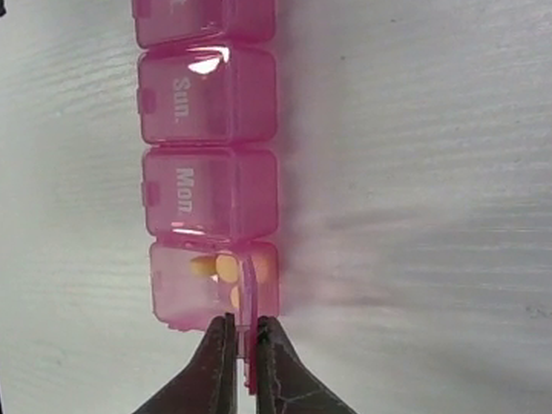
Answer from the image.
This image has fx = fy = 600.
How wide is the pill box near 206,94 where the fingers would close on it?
About 1.0 inches.
